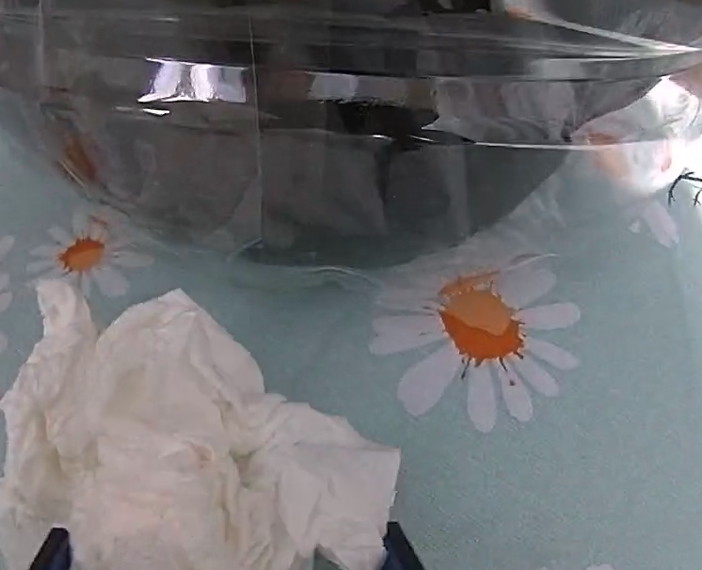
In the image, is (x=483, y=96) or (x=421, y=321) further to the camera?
(x=421, y=321)

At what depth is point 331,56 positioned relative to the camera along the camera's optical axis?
77 millimetres

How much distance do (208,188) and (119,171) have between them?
0.056ft

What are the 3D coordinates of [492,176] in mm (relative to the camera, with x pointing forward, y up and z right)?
(108, 21, 28)

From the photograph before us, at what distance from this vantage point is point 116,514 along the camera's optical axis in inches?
3.51

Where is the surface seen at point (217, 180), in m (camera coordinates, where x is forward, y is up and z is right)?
(0.100, 0.019, -0.023)

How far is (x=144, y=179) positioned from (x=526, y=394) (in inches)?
4.15

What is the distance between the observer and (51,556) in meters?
0.082

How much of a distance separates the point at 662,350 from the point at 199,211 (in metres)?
0.137

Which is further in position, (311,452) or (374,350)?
(374,350)

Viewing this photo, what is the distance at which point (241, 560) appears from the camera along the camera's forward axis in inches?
3.68

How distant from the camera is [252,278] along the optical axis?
157mm

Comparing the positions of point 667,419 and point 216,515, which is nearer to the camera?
point 216,515

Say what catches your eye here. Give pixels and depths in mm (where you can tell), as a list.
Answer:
- lined bin (350,79): 81 mm
- clear bin (199,79)
- crumpled tissue (190,466): 95 mm

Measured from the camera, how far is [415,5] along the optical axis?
0.069 meters

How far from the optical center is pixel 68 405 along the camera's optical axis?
3.92 inches

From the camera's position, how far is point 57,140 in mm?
98

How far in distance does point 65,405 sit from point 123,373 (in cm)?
1.4
